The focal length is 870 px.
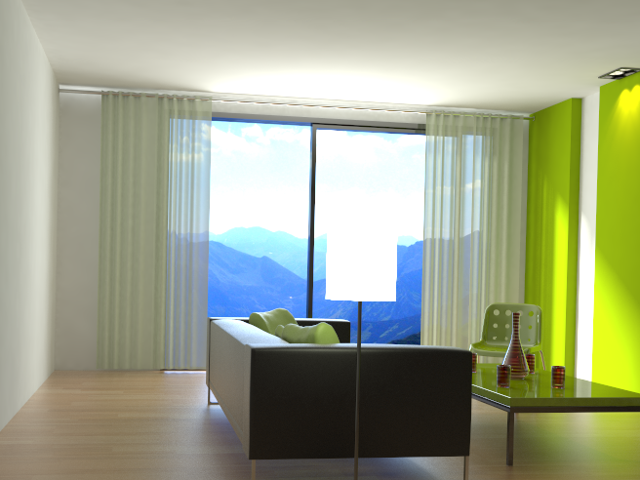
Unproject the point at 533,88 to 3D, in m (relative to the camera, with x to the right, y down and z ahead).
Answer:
(1.88, -1.33, 7.76)

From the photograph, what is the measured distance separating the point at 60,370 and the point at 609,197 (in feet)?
16.9

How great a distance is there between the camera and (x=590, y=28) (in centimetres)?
592

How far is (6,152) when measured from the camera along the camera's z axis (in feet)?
16.4

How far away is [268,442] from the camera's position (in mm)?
3683

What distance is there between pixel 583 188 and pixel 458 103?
1457 millimetres

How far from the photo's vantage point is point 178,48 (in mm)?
6617

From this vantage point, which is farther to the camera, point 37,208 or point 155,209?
point 155,209

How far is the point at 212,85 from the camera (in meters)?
7.89

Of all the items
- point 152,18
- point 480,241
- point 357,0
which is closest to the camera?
point 357,0

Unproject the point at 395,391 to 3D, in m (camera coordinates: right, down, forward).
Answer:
(0.33, 0.67, 3.79)

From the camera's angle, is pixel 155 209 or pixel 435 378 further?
pixel 155 209

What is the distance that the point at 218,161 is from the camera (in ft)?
47.6

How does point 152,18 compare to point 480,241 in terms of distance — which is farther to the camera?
point 480,241

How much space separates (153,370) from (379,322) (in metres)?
7.07

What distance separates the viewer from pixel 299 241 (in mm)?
14754

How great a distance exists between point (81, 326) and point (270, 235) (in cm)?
686

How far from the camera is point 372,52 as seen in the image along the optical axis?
6628mm

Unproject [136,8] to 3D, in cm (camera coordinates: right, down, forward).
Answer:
(-119, -149, 564)

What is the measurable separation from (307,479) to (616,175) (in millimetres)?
4517

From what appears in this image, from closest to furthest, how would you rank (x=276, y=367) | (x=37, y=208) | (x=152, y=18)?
1. (x=276, y=367)
2. (x=152, y=18)
3. (x=37, y=208)

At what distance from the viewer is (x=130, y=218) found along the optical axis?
802 cm

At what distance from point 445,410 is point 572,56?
3.76m
